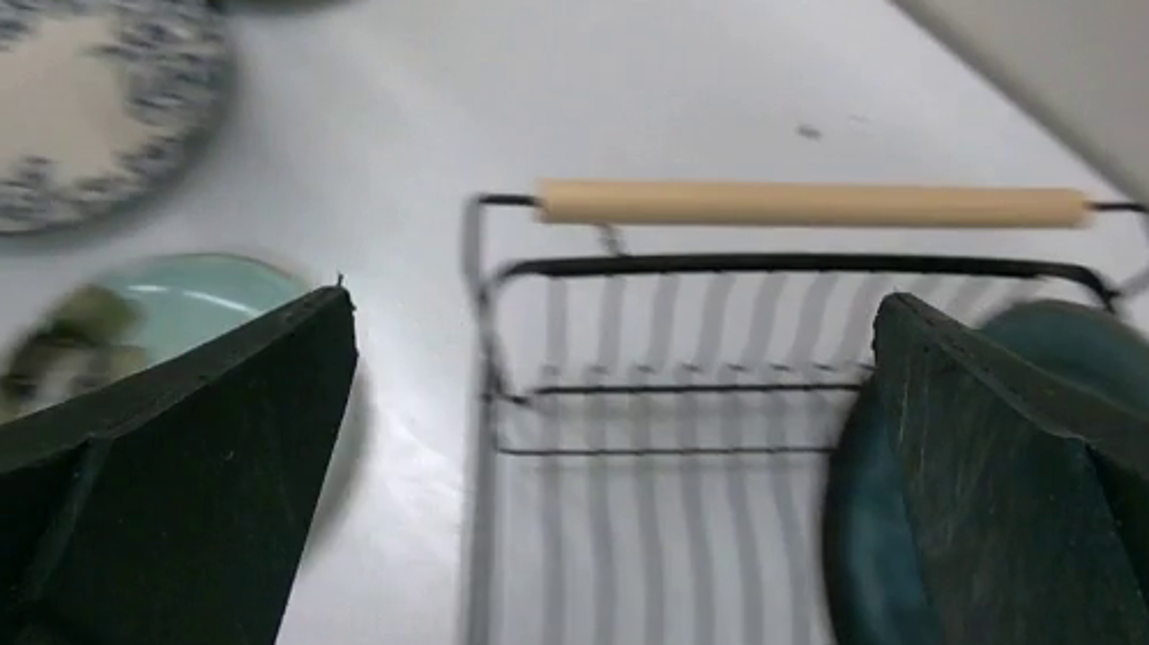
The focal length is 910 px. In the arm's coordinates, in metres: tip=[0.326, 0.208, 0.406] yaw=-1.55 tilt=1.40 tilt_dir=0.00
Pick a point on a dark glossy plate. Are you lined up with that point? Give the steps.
Dark glossy plate: pixel (885, 625)
Going straight down, the gripper lands at: (552, 591)
Offset right in the picture ≈ 0.169 m
Offset up in the picture ≈ -0.018 m
Picture right, in the arm's axes = (cos(yaw), sin(yaw)) = (cos(-1.55), sin(-1.55)) = (0.021, -1.000)
Picture up, in the arm's axes = (-sin(yaw), cos(yaw)) = (1.000, 0.021)
Move = offset right × picture right + offset up × picture up = 0.169 × (0.021, -1.000) + (-0.018) × (1.000, 0.021) = (-0.014, -0.169) m
Target = tip + move = (0.326, 0.208) + (-0.014, -0.169) = (0.312, 0.039) m
Length of the move = √((-0.014)² + (-0.169)²) = 0.170 m
Lined up (within 0.02 m)? 0.170 ≥ 0.02, so no
